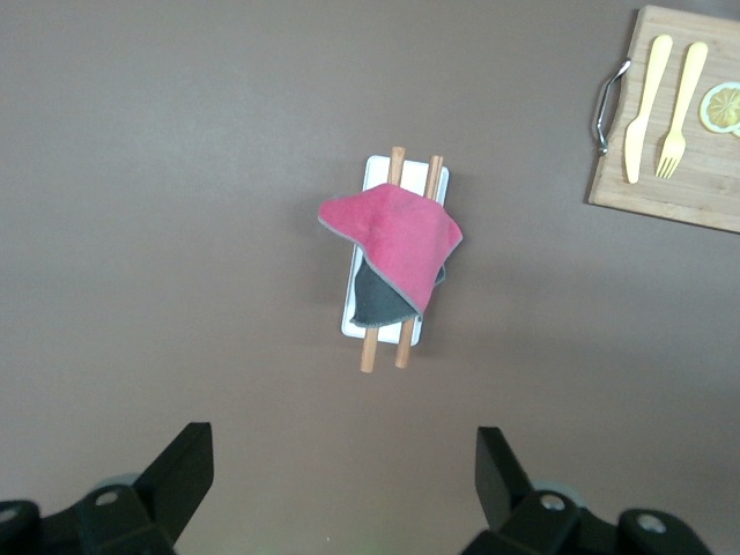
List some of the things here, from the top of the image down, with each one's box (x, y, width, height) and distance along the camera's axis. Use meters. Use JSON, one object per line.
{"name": "wooden cutting board", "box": [590, 6, 150, 226], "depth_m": 0.566}
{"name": "yellow knife", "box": [624, 35, 49, 149], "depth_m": 0.534}
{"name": "yellow fork", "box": [656, 42, 52, 137], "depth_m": 0.552}
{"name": "wooden stick", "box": [361, 147, 45, 226], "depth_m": 0.459}
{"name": "wooden stick", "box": [395, 155, 49, 214], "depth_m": 0.480}
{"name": "white rectangular tray", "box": [341, 155, 108, 191], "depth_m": 0.564}
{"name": "pink cloth", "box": [319, 184, 143, 130], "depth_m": 0.463}

